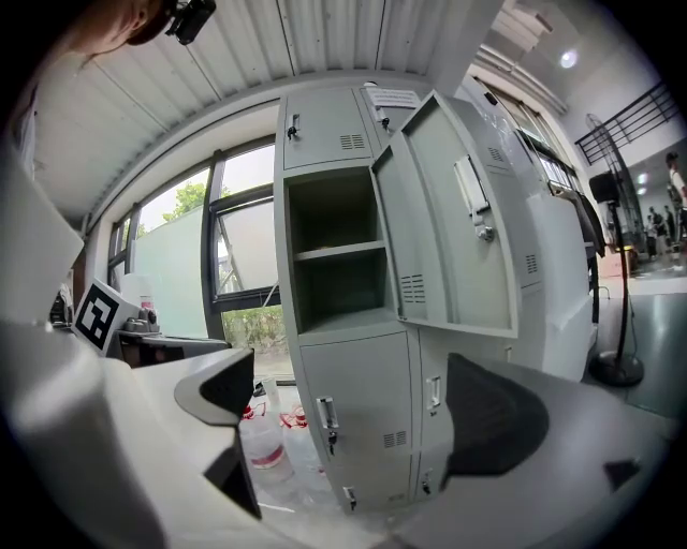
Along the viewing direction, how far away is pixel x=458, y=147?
18.7 cm
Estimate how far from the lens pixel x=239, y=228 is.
120.6 cm
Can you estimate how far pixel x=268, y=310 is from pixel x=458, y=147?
132.1 cm
